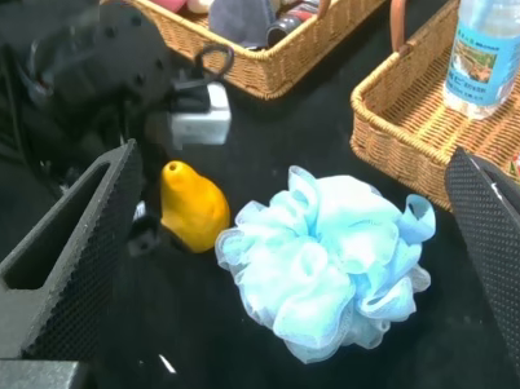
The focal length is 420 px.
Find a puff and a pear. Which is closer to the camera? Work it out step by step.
Puff: pixel (330, 260), depth ≈ 28.3 cm
Pear: pixel (190, 206), depth ≈ 36.7 cm
Comparison: 28.3 < 36.7
Answer: puff
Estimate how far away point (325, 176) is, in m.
0.431
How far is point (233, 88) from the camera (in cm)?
52.7
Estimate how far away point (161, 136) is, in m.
0.313
